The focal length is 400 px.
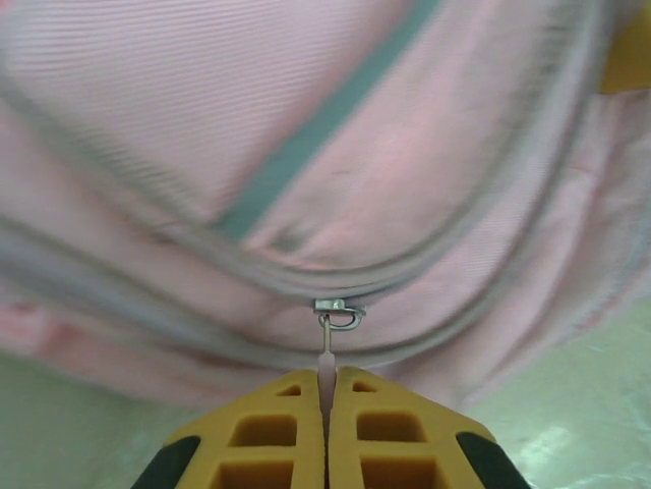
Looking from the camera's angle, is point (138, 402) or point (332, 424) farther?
point (138, 402)

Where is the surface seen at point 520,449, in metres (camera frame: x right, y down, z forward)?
(0.097, 0.101, 0.194)

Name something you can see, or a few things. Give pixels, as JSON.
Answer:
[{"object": "metal slider", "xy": [338, 309]}]

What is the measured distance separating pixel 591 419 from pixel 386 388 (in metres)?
0.186

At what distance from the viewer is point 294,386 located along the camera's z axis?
82 millimetres

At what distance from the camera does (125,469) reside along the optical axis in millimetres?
173

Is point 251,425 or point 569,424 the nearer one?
point 251,425

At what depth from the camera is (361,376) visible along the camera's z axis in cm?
8.5

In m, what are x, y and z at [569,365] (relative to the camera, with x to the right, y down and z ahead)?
(0.131, 0.064, 0.210)

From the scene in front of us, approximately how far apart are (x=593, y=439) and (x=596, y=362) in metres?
0.039

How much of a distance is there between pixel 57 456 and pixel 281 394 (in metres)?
0.155

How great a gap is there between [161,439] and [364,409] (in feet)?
0.476

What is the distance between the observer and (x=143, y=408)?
0.592 feet

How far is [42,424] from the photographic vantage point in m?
0.175

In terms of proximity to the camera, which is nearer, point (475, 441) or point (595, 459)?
point (475, 441)

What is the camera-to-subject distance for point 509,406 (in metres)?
0.200

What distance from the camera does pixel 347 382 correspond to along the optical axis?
0.083 m

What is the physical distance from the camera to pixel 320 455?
2.37 inches
